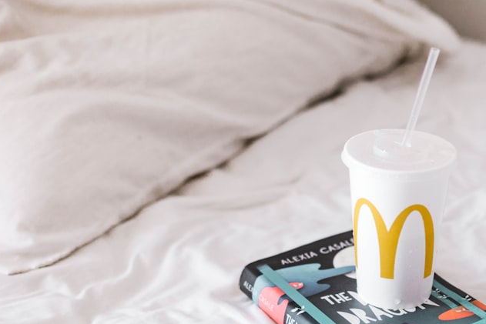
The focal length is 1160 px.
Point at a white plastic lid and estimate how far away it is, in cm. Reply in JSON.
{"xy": [397, 155], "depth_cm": 91.2}
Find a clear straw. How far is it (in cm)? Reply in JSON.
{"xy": [420, 95], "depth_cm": 94.1}
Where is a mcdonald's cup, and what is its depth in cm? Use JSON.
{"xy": [396, 212], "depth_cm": 91.0}
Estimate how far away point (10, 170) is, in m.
1.03
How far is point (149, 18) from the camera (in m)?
1.20
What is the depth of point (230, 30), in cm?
123.3
